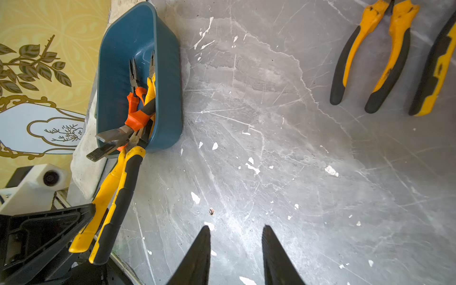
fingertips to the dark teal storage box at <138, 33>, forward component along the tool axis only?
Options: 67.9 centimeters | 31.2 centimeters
31.2 centimeters
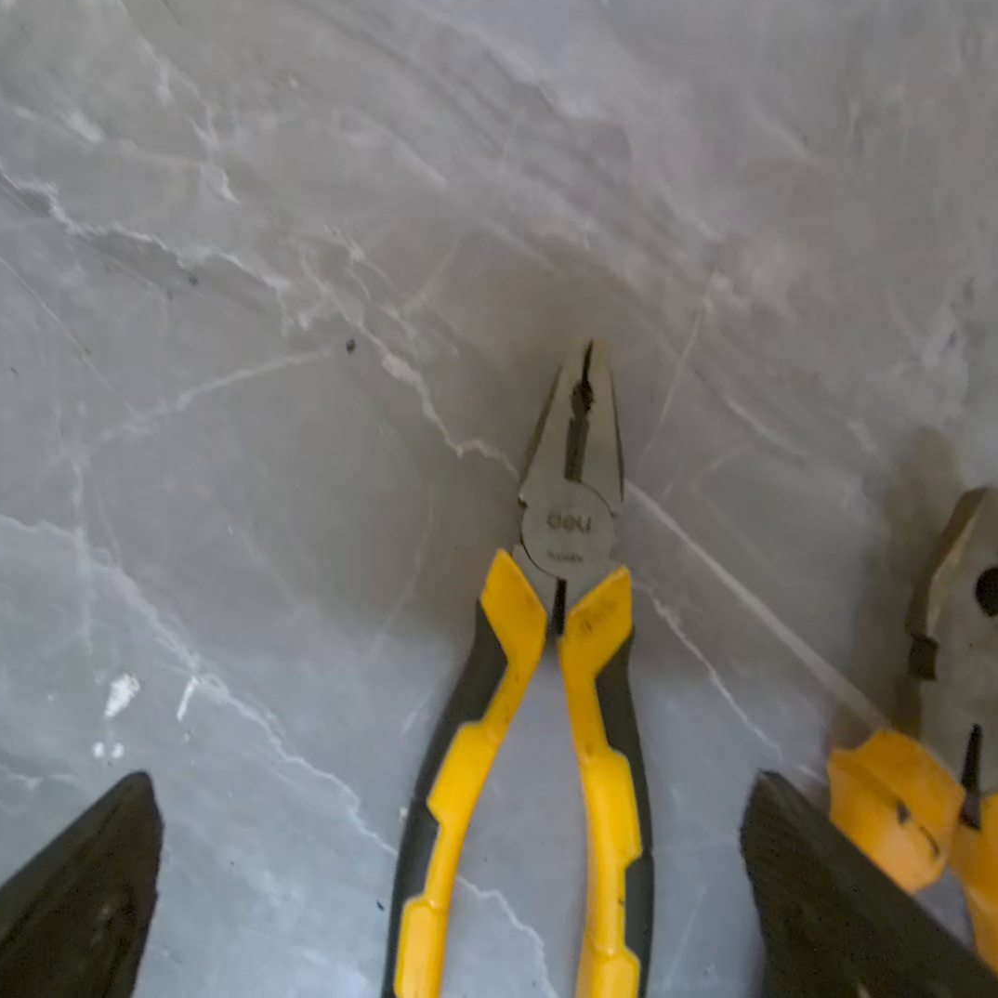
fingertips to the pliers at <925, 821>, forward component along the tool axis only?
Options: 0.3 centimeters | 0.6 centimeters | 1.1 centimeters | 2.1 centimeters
2.1 centimeters
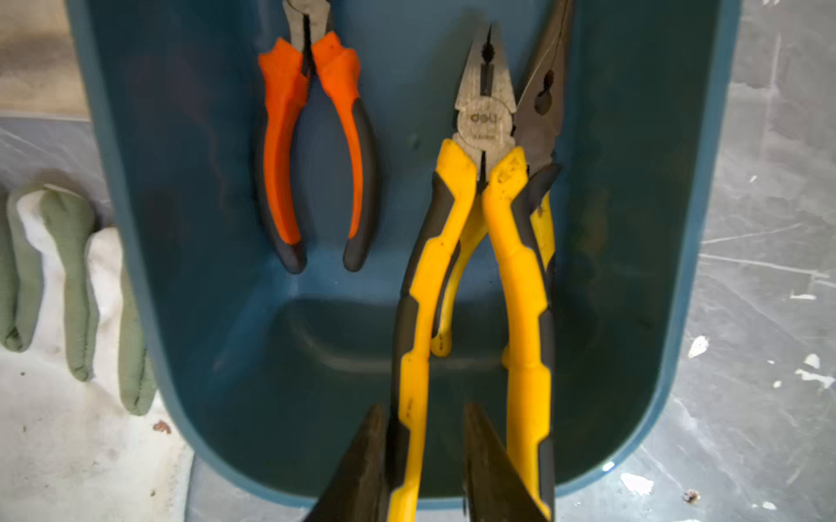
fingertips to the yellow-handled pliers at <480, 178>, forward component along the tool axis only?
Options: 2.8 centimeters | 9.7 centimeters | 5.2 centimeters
2.8 centimeters
